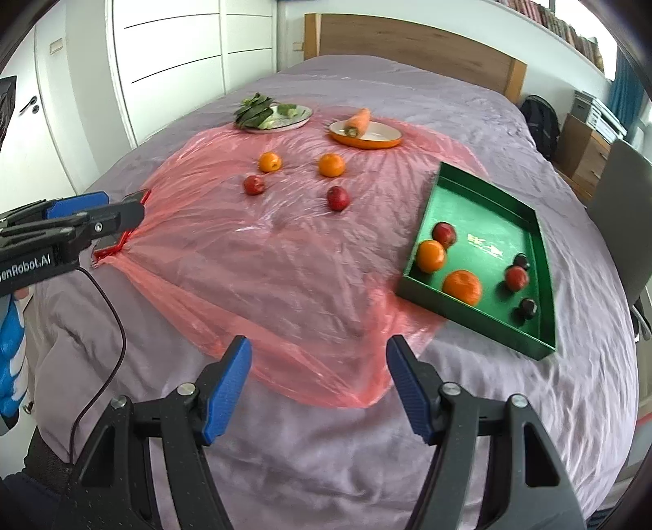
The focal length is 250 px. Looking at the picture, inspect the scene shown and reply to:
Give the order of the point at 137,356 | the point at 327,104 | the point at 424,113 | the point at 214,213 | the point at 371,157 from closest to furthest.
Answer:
1. the point at 137,356
2. the point at 214,213
3. the point at 371,157
4. the point at 327,104
5. the point at 424,113

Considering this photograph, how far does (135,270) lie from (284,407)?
0.259 metres

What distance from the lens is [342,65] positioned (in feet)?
3.491

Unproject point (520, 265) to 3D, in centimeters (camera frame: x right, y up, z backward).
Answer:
(28.5, 1.2, -27.0)

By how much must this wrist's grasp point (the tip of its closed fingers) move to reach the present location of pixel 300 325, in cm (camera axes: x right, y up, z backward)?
(-1.8, -1.2, -10.3)

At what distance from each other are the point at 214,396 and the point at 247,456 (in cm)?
14.4

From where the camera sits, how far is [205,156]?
16.64 inches

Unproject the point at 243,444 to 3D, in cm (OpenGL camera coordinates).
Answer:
(-6.3, -14.2, -16.7)

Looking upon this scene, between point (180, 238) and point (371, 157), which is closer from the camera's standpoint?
point (180, 238)

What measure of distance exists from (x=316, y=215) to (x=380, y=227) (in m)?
0.087

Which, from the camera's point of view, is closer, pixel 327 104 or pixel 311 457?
pixel 311 457

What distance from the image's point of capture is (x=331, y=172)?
0.393 metres

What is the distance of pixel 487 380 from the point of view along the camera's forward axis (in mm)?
189

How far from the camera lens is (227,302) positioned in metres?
0.247

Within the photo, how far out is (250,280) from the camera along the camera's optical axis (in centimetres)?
26.4

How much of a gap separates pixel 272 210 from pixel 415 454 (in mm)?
331

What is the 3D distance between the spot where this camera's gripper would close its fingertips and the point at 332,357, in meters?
0.092

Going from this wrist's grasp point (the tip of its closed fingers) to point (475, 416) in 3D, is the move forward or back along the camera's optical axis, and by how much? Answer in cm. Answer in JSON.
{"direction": "back", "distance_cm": 7.2}

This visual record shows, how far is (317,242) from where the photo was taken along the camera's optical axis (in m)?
0.295

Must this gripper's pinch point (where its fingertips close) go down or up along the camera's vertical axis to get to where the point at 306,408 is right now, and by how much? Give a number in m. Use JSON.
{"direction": "down", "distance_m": 0.075}

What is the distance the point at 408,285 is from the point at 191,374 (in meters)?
0.231

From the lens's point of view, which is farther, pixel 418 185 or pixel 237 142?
pixel 237 142

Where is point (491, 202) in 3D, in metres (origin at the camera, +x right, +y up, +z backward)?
(0.326, 0.134, -0.377)

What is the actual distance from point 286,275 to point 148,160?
0.510 meters

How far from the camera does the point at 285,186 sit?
0.377m

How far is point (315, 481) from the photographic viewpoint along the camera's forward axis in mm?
151

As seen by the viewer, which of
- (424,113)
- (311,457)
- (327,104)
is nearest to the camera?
(311,457)
